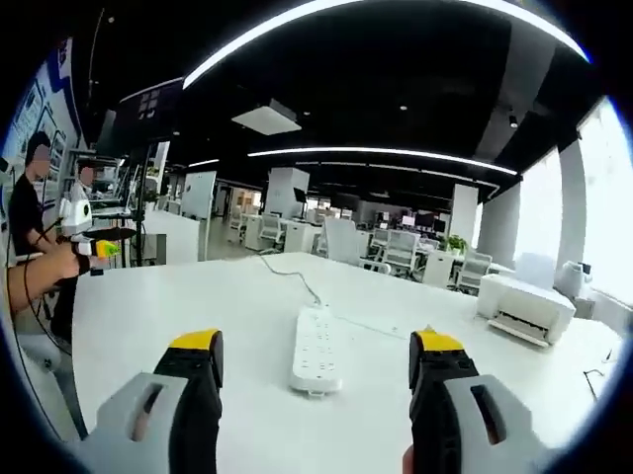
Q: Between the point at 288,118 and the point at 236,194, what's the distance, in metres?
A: About 2.465 m.
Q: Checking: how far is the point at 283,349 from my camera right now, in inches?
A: About 13.1 in.
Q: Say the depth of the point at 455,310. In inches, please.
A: About 23.6 in.
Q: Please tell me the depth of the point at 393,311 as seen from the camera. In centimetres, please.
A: About 57.4 cm.
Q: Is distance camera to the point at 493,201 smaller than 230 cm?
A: No.
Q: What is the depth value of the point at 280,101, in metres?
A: About 2.867 m.
